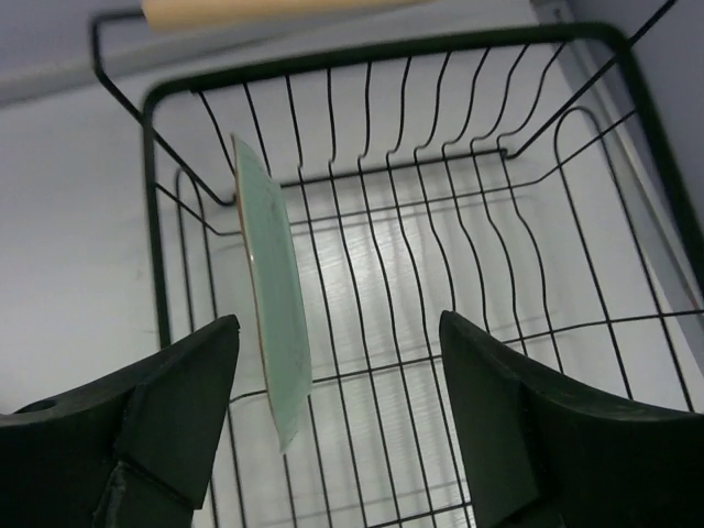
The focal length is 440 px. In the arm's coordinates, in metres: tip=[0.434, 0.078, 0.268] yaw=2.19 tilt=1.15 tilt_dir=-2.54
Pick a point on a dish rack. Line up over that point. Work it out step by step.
Dish rack: at (458, 178)
Spot straight below the gripper: (339, 362)
Gap right in the picture ~ 0.110 m
Gap up in the picture ~ 0.167 m
Picture right, in the arm's axes = (cos(yaw), sin(yaw)) = (cos(2.19), sin(2.19)) = (-0.580, 0.814)
Picture up, in the arm's axes = (-sin(yaw), cos(yaw)) = (-0.814, -0.580)
Move = gap right * picture right + gap up * picture up = 0.110 * (-0.580, 0.814) + 0.167 * (-0.814, -0.580) = (-0.200, -0.007) m
New position = tip + move = (0.434, 0.078) + (-0.200, -0.007) = (0.234, 0.071) m
Distance to move = sqrt((-0.200)**2 + (-0.007)**2) = 0.200 m
Lined up already (within 0.02 m)? 0.200 >= 0.02, so no
